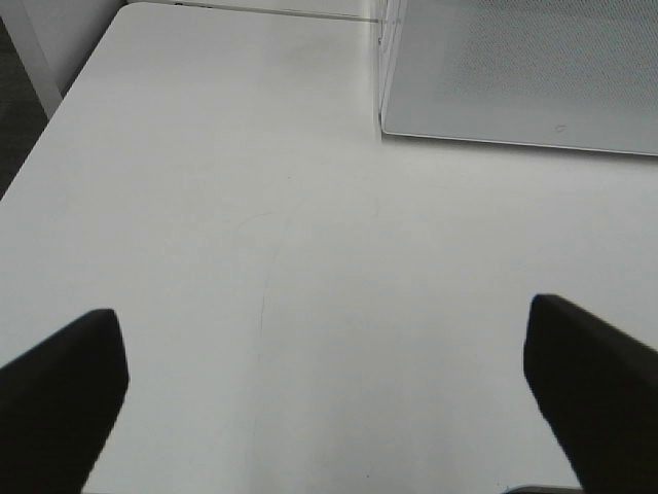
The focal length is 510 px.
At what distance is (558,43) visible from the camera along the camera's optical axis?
0.454 m

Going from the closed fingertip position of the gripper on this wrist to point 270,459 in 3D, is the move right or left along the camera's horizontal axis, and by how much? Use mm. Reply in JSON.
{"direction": "left", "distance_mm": 37}

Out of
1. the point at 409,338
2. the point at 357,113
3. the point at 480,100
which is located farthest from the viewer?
the point at 357,113

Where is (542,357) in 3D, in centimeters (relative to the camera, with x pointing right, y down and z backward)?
(4.8, 3.0, -11.5)

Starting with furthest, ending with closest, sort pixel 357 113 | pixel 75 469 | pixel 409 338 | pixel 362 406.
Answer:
pixel 357 113
pixel 409 338
pixel 362 406
pixel 75 469

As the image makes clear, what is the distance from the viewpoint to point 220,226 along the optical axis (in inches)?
18.20

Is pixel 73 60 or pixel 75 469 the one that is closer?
pixel 75 469

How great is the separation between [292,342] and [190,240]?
13.5 cm

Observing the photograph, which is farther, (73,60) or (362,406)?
(73,60)

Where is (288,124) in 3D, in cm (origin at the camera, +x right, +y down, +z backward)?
(-4.3, -11.1, -56.3)

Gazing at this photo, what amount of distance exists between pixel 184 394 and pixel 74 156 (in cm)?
28.3

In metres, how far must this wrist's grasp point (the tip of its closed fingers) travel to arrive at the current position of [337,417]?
0.259

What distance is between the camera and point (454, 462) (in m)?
0.344

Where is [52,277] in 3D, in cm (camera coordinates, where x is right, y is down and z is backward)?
(-22.4, 4.3, -41.9)

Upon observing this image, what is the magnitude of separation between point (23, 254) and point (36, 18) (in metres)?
0.275

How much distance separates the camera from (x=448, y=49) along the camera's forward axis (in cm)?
46.4

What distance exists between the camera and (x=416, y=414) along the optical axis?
0.363 m

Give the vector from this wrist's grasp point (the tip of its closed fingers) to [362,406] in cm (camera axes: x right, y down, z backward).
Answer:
(2.5, 9.8, -24.4)

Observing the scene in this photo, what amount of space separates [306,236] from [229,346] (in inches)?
4.86

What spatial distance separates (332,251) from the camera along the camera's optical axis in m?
0.452

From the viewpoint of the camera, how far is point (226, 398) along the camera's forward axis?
36.2cm

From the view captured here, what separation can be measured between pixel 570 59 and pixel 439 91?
4.61 inches

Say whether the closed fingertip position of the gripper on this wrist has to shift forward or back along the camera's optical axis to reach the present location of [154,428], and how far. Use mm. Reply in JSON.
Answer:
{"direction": "forward", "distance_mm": 226}

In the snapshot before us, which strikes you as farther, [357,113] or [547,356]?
[357,113]

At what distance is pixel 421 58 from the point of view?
0.470 metres

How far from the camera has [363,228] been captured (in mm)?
471

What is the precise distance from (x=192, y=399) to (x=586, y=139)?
45.6 centimetres
